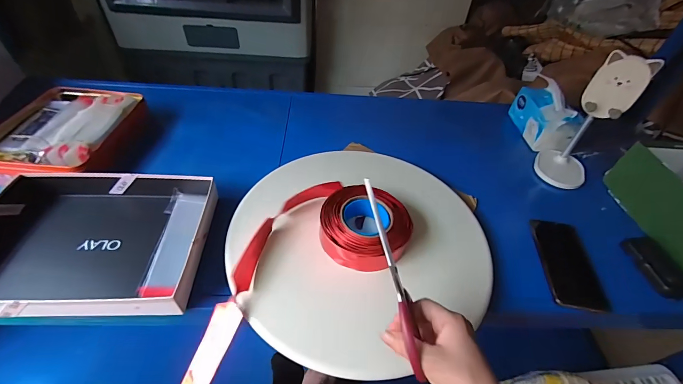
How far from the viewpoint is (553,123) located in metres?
0.713

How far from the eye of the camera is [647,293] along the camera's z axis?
20.60 inches

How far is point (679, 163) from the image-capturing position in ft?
2.273

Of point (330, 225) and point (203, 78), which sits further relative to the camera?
point (203, 78)

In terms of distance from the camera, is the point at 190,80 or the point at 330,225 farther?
the point at 190,80

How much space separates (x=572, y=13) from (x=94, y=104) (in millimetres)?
1575

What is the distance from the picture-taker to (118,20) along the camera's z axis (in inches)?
45.27

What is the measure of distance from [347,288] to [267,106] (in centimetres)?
55.1

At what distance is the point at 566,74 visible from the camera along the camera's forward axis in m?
0.946

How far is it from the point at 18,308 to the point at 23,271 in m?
0.121

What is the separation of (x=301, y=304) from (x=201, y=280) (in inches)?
5.99

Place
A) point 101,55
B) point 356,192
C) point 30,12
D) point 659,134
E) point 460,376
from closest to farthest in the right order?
1. point 460,376
2. point 356,192
3. point 659,134
4. point 30,12
5. point 101,55

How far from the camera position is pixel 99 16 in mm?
1431

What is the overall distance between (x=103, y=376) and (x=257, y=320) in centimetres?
77.4

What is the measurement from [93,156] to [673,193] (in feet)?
3.279

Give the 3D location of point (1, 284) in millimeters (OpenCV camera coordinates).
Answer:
(-479, 130, 450)

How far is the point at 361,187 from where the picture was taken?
52.4 centimetres

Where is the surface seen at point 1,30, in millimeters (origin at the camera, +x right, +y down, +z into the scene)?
(-1144, -544, 1075)

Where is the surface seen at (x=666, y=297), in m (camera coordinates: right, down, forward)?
(0.516, 0.167, 0.506)

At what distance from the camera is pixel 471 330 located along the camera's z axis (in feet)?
1.050

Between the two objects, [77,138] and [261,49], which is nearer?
[77,138]

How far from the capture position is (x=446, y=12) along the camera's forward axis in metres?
1.379

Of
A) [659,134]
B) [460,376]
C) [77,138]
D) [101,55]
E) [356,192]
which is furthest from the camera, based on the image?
[101,55]
